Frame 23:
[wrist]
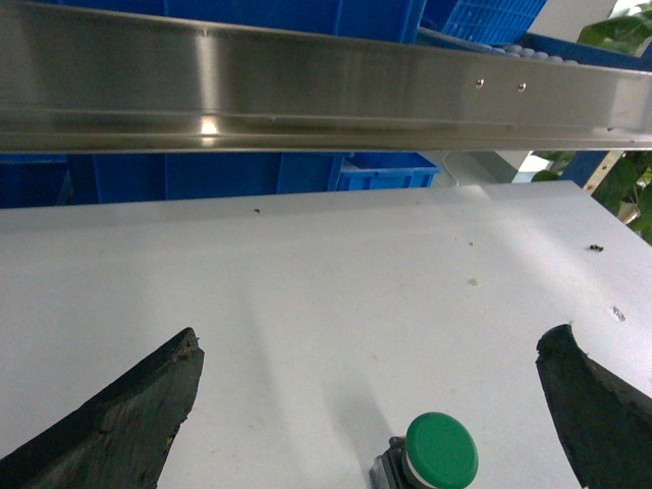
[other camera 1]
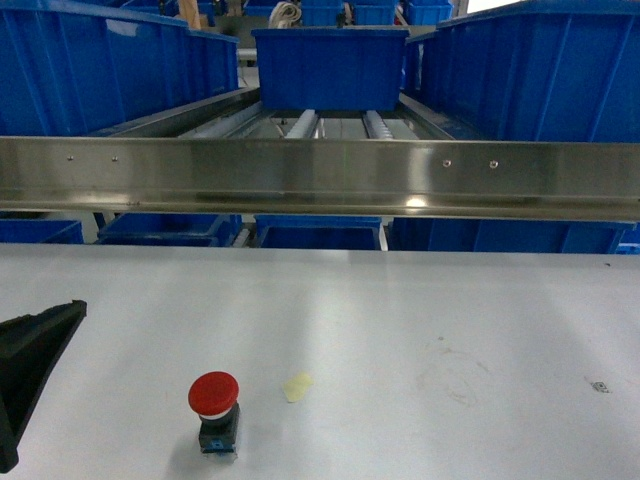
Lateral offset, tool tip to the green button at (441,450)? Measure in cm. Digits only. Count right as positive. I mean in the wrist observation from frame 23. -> +4.3
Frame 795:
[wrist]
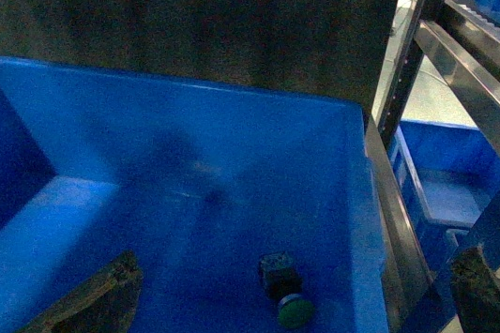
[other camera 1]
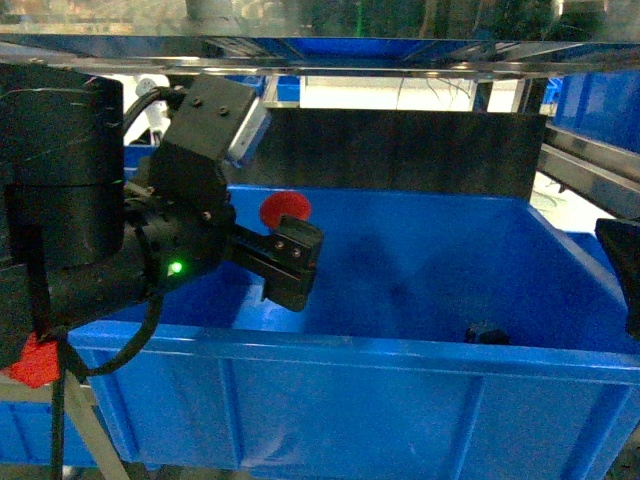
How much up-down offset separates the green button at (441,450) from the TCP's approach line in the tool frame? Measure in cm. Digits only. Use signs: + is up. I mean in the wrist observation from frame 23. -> -10.9
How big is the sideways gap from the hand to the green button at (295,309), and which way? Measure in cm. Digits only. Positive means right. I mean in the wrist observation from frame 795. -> +2.1
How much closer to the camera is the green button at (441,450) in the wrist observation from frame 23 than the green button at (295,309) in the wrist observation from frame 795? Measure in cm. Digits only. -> 16.0
